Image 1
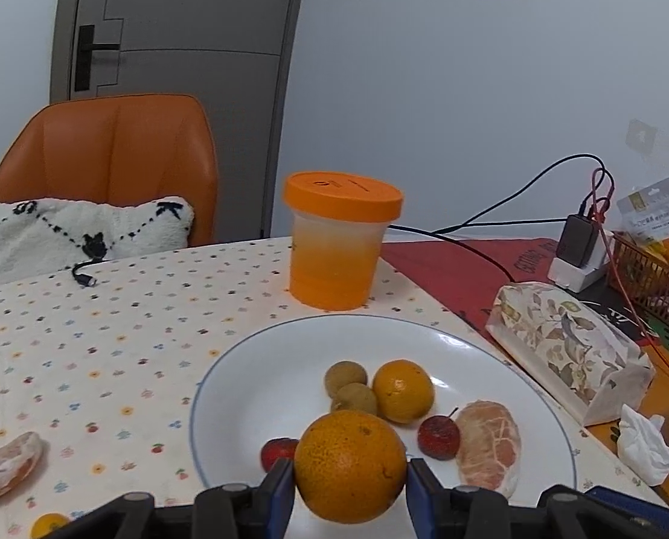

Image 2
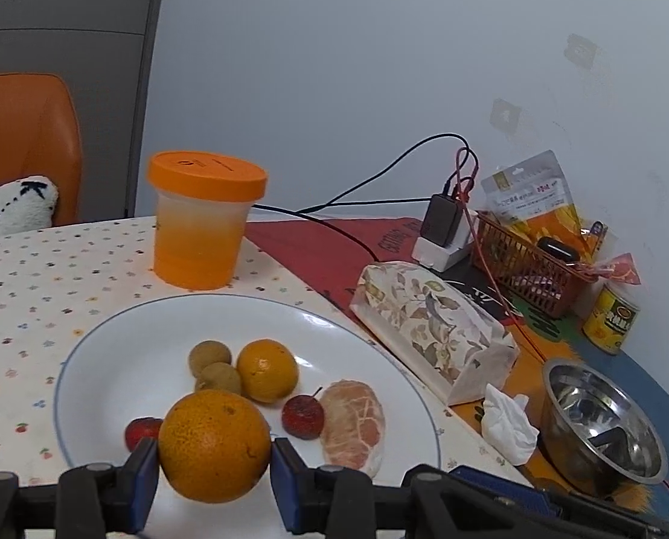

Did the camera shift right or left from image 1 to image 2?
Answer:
Right.
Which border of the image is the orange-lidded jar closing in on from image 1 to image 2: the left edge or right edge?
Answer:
Left edge.
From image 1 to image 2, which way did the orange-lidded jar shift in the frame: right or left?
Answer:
Left.
